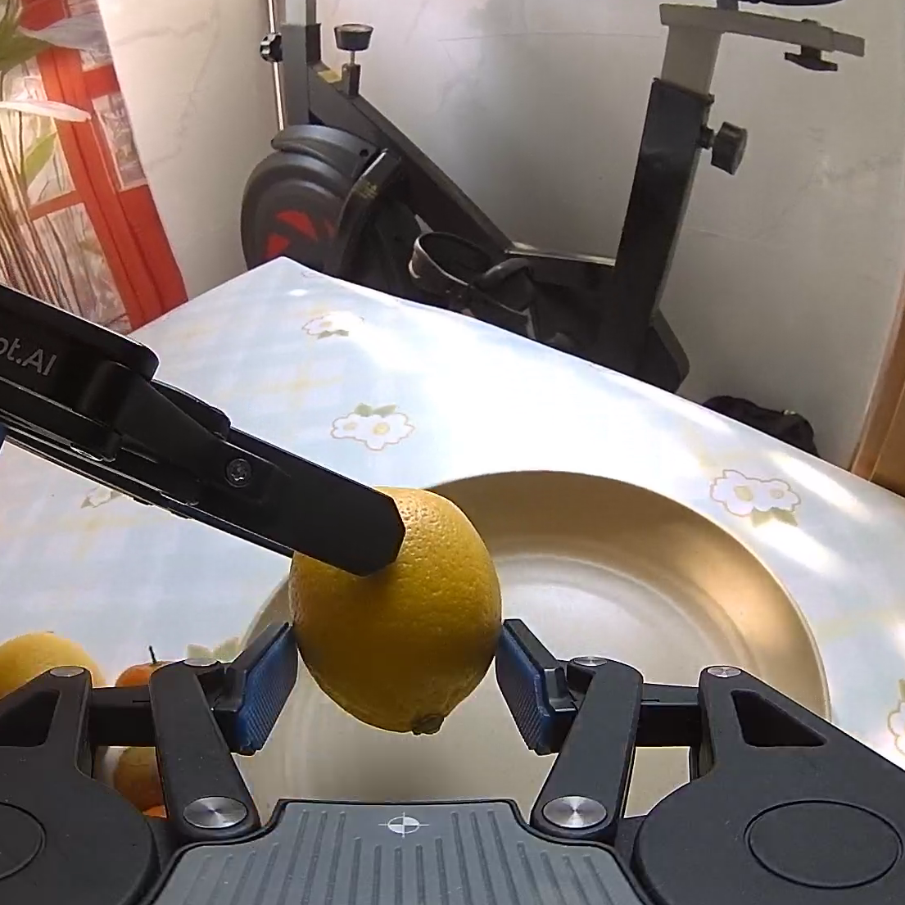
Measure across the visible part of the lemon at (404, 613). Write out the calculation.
Real span: about 4.7 cm
Edge pixels: (315, 679), (488, 553)
Span in pixels = sqrt((488 - 315)^2 + (679 - 553)^2) = 214 px
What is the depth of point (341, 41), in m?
0.67
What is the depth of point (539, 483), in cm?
24.0
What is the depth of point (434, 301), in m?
0.60
